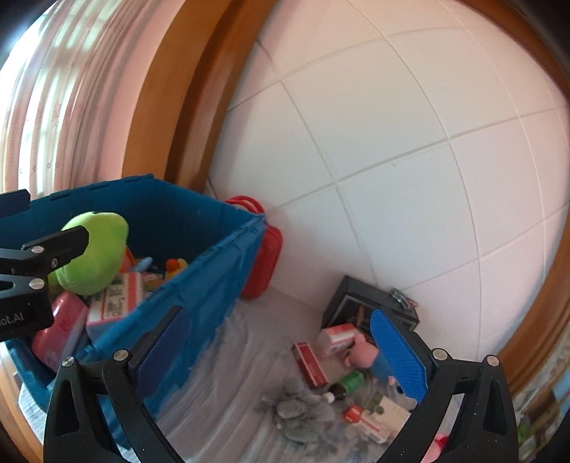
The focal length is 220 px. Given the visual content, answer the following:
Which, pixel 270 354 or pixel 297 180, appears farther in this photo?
pixel 297 180

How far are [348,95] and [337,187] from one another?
32.4 centimetres

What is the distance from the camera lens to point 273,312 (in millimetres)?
638

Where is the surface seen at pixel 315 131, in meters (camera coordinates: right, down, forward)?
(0.111, -0.357, 0.645)

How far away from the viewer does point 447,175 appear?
0.517m

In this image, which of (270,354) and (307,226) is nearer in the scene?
(270,354)

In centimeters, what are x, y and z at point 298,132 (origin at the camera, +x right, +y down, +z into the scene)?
(5.5, -35.9, 65.9)

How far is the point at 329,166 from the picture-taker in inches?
26.06

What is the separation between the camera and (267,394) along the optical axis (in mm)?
380

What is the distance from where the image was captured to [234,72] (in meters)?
0.534

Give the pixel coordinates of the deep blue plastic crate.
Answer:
(214, 271)

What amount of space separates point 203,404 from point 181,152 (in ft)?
2.274

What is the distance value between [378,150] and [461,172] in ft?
0.967

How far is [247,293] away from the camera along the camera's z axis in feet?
2.159

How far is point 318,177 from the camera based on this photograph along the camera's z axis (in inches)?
26.87

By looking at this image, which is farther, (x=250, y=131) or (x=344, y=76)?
(x=250, y=131)

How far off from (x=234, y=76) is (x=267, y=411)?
0.916 meters

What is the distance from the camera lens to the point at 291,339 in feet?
1.829
